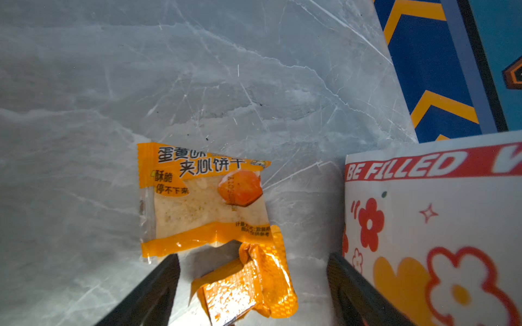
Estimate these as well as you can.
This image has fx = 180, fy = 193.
Aligning the claw with the flat packet at (x=203, y=197) in the gripper's frame takes 3.4 cm left and 0.9 cm up.
Moving straight along its axis, the tool tip reaches the level of the crumpled sachet at (x=248, y=291) after 2.1 cm.
Getting the TCP in line with the crumpled sachet at (x=248, y=291) takes 0.4 cm left and 5.9 cm down.
Only counting the approach direction, the flat packet at (x=203, y=197) is forward of the fingertip plane by 4.2 cm.
